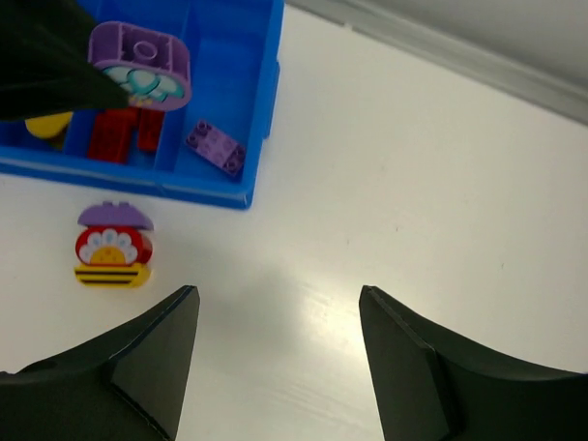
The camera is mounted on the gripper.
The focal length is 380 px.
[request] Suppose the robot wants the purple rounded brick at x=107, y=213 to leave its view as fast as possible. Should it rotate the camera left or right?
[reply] Right
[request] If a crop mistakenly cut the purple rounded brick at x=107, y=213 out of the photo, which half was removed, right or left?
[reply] Left
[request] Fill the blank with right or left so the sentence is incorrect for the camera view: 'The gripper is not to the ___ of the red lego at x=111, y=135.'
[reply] Right
